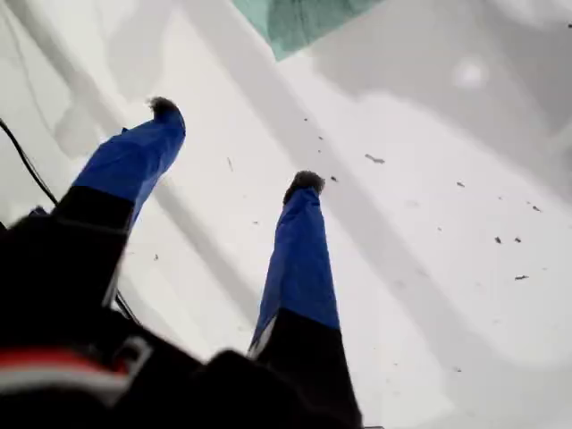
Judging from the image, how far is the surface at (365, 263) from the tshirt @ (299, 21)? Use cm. 14.8 cm
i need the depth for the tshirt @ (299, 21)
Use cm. 21.4 cm
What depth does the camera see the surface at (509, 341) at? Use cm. 25.1 cm
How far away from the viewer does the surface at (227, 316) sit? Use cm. 42.0 cm
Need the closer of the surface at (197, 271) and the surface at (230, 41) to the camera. The surface at (230, 41)
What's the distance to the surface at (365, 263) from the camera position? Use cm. 28.0 cm
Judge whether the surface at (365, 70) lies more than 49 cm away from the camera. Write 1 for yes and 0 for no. 0
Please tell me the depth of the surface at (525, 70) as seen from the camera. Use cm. 17.3 cm
